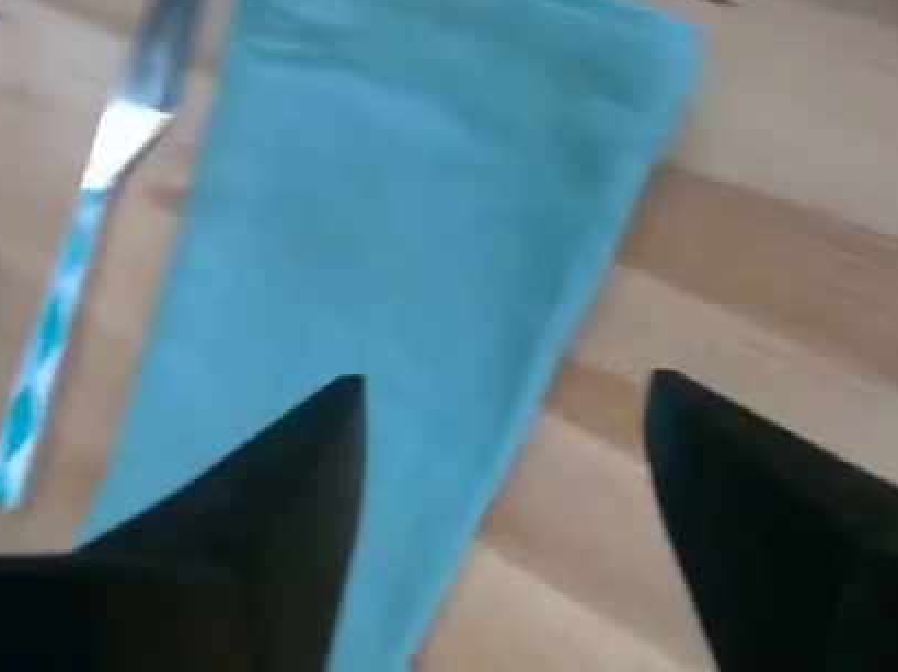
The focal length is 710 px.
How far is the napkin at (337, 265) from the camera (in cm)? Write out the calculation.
Physical size ≈ 11.9 cm
Opposite edges: (191, 194), (554, 370)
Size in the image = √((554 - 191)² + (370 - 194)²) = 403 px
Distance from the camera = focal length · physical size / size in the image = 710 · 11.9 / 403 = 21.0 cm
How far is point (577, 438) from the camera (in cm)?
18.5
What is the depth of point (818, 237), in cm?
16.1
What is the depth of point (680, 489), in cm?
8.9
